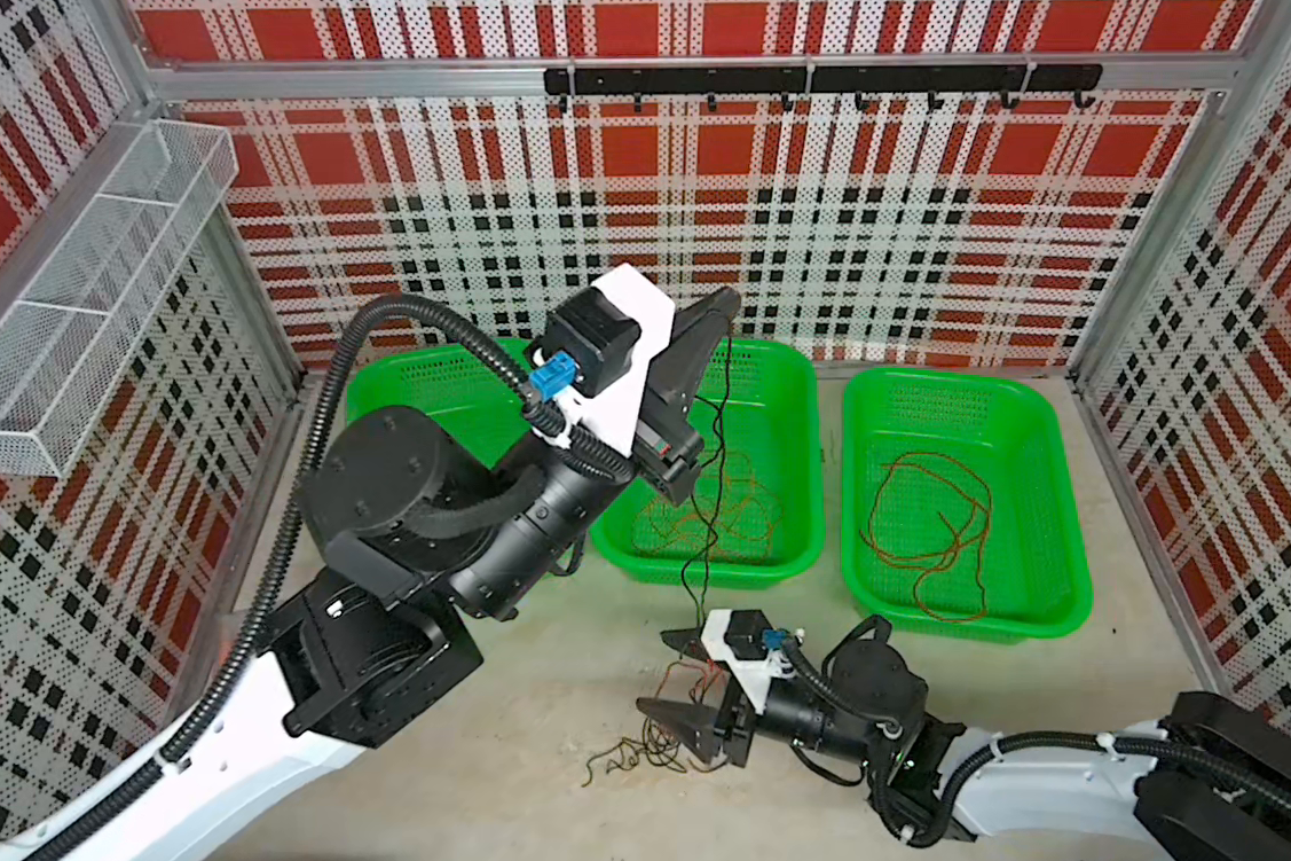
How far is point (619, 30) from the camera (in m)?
0.894
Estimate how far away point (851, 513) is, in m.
0.967
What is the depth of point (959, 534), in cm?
104.2
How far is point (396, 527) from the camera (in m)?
0.328
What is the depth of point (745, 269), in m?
1.162
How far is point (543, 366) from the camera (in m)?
0.413
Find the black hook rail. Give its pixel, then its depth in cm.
(639, 85), 89.7 cm
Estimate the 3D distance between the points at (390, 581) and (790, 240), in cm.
88.4
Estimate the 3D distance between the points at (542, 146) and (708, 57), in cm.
22.1
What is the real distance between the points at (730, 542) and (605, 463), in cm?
69.9
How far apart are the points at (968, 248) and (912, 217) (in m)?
0.099
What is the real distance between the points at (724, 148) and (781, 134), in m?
0.069
